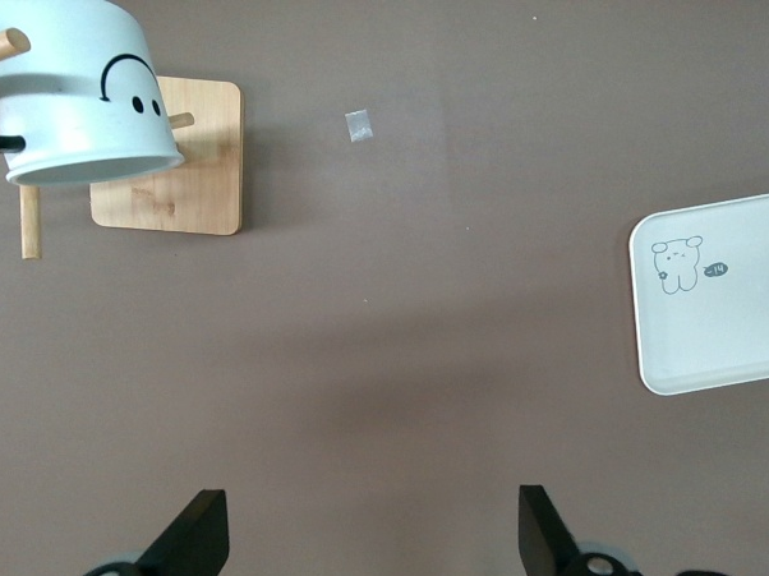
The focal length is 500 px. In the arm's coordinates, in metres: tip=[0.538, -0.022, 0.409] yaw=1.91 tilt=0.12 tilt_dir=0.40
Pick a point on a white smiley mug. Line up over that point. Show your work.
White smiley mug: at (78, 98)
Spot straight below the gripper: (395, 291)
Gap right in the picture ≈ -0.160 m
Gap up in the picture ≈ 0.154 m
Picture right, in the arm's axes = (cos(yaw), sin(yaw)) = (cos(1.91), sin(1.91)) = (-0.333, 0.943)
Picture up, in the arm's axes = (-sin(yaw), cos(yaw)) = (-0.943, -0.333)
Move = gap right * picture right + gap up * picture up = -0.160 * (-0.333, 0.943) + 0.154 * (-0.943, -0.333) = (-0.092, -0.202) m
Target = tip + move = (0.538, -0.022) + (-0.092, -0.202) = (0.446, -0.224) m
Length of the move = sqrt((-0.092)^2 + (-0.202)^2) = 0.222 m
Lined up before moving (within 0.02 m)? 0.222 >= 0.02, so no
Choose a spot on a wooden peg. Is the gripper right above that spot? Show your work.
Wooden peg: at (30, 194)
Spot straight below the gripper: (395, 291)
Gap right in the picture ≈ -0.229 m
Gap up in the picture ≈ 0.107 m
Picture right, in the arm's axes = (cos(yaw), sin(yaw)) = (cos(1.91), sin(1.91)) = (-0.333, 0.943)
Picture up, in the arm's axes = (-sin(yaw), cos(yaw)) = (-0.943, -0.333)
Move = gap right * picture right + gap up * picture up = -0.229 * (-0.333, 0.943) + 0.107 * (-0.943, -0.333) = (-0.025, -0.252) m
Target = tip + move = (0.538, -0.022) + (-0.025, -0.252) = (0.513, -0.274) m
Length of the move = sqrt((-0.025)^2 + (-0.252)^2) = 0.253 m
Lined up (within 0.02 m)? 0.253 >= 0.02, so no
